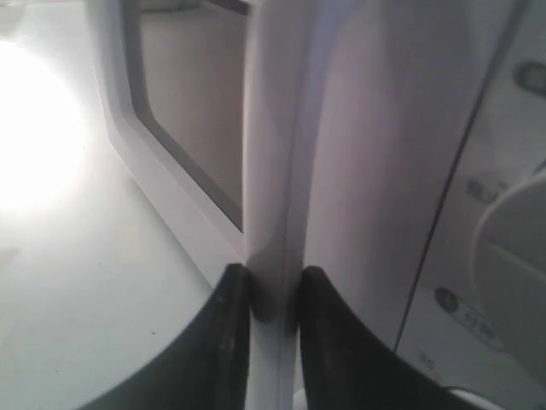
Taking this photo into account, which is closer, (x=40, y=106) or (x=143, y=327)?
(x=143, y=327)

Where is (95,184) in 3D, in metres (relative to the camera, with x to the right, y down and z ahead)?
(-0.159, -0.003, 0.383)

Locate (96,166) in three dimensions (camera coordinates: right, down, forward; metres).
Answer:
(-0.168, -0.020, 0.406)

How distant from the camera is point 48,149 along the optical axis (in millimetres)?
422

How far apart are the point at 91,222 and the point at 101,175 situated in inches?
2.69

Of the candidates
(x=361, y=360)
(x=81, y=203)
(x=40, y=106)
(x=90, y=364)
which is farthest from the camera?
(x=40, y=106)

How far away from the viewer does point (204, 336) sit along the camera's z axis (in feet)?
0.258

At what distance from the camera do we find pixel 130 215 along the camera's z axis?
13.94 inches

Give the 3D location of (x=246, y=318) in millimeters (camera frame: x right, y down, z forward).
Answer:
(-5, 27, 87)

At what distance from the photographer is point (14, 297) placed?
0.275 m

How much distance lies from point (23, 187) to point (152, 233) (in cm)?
12.9

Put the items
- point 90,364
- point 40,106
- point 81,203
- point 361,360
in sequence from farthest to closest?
point 40,106 > point 81,203 > point 90,364 > point 361,360

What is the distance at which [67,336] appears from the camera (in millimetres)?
255

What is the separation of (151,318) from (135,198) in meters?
0.133

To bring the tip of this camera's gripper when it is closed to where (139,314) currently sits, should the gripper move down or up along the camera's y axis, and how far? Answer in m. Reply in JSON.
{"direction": "down", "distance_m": 0.050}

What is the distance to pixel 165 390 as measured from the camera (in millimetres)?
61

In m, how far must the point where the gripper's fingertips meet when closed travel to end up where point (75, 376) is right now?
0.174

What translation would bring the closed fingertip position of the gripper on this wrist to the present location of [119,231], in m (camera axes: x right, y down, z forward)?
(-0.121, 0.003, 0.216)

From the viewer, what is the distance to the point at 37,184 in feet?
1.226

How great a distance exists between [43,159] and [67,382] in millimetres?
245

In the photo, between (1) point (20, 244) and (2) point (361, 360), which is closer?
(2) point (361, 360)

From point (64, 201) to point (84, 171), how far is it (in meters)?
0.047

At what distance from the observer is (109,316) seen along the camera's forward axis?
269 mm

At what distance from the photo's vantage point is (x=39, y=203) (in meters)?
0.353

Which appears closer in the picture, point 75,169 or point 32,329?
point 32,329

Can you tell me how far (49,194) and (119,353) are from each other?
0.179 m

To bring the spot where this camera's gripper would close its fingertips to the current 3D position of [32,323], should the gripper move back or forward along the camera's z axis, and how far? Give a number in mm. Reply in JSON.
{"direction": "forward", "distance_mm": 141}
